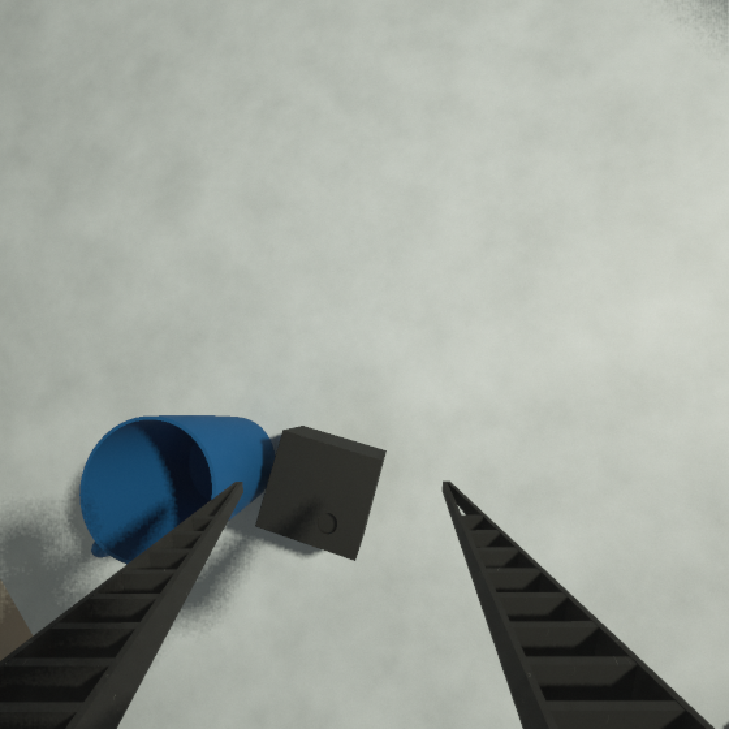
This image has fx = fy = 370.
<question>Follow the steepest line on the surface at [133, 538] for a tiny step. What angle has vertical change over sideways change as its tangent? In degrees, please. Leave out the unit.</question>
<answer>89</answer>
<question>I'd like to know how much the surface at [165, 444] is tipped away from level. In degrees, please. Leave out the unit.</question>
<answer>87</answer>
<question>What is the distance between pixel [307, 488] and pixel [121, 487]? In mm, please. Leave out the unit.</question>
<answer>116</answer>
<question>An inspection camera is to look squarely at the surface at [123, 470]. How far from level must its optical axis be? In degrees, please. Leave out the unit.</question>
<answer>2</answer>
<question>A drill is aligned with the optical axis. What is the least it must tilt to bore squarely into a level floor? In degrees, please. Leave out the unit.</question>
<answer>9</answer>
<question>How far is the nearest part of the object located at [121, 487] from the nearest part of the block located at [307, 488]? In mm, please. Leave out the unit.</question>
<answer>10</answer>
